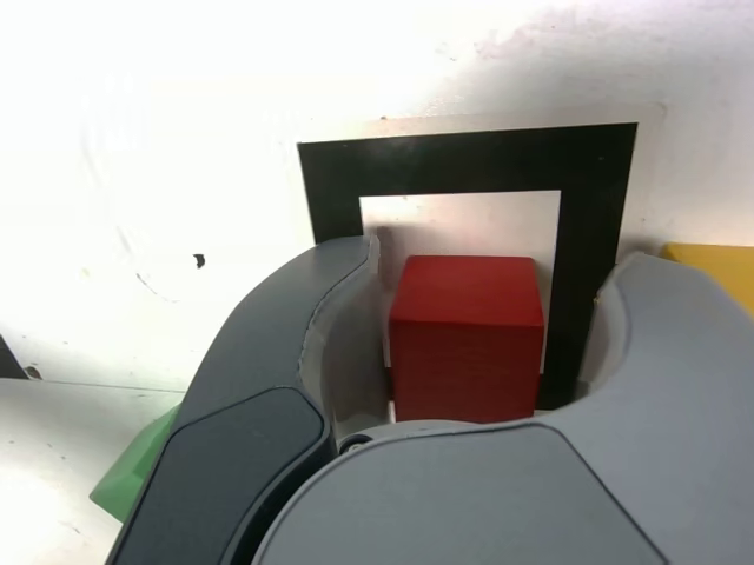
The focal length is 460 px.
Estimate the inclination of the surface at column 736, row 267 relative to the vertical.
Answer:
About 5 degrees.
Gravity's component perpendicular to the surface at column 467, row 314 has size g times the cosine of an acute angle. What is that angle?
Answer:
About 88 degrees.
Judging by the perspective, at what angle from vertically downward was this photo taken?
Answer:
About 32 degrees.
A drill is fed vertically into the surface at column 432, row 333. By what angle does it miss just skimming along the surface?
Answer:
About 87 degrees.
